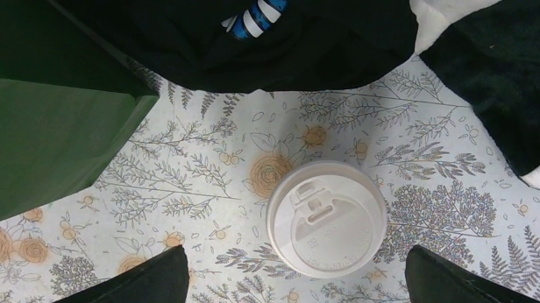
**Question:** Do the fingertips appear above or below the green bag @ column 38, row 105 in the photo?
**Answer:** below

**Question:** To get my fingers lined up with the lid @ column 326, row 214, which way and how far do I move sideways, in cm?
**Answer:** right: 2.1

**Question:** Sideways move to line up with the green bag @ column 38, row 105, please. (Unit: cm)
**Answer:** left: 12.7

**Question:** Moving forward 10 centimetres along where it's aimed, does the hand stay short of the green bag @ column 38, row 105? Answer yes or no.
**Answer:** no

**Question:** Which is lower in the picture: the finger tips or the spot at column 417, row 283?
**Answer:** the spot at column 417, row 283

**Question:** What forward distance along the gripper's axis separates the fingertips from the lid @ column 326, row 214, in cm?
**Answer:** 8.6

